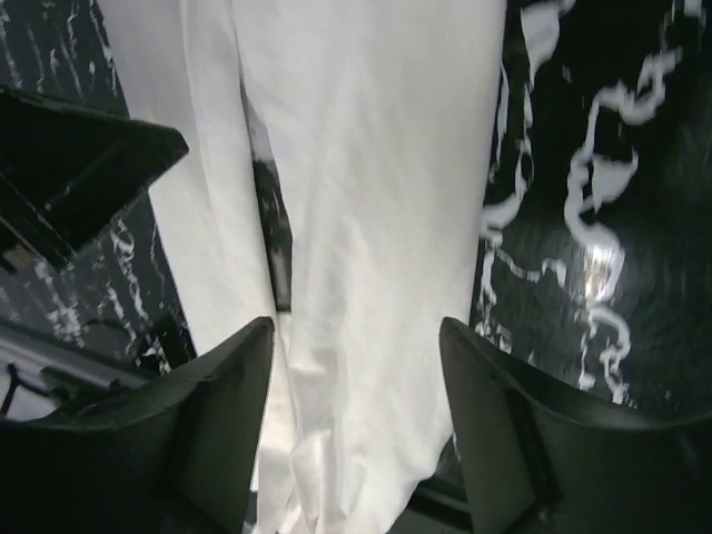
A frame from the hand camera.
Give the distance from the end effector fingertips to the white cloth @ (372, 94).
(1) 0.214 m (2) 0.109 m
2
